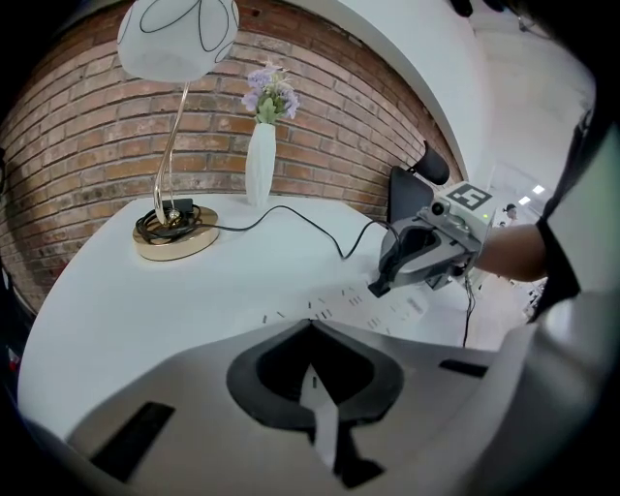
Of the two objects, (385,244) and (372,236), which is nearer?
(385,244)

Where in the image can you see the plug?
(379, 288)

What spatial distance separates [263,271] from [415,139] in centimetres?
109.1

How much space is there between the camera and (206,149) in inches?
13.04

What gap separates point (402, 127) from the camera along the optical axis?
57.2 cm

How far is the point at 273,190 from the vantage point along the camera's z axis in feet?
1.668

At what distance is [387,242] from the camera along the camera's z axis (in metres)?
0.166

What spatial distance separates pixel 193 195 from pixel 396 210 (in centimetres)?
86.7

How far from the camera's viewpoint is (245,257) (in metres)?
0.208

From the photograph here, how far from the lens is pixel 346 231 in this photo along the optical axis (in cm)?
37.5

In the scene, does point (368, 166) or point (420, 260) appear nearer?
point (420, 260)

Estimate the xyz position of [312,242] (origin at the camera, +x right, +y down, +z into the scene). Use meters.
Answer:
(0.005, -0.010, 0.285)

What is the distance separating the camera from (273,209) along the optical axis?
391mm

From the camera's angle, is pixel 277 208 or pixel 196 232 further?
pixel 277 208

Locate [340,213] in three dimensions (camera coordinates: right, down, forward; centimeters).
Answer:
(10.7, -12.0, 49.9)

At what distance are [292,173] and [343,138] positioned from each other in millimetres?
261

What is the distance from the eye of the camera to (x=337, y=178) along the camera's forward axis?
0.602 metres

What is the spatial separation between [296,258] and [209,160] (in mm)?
416
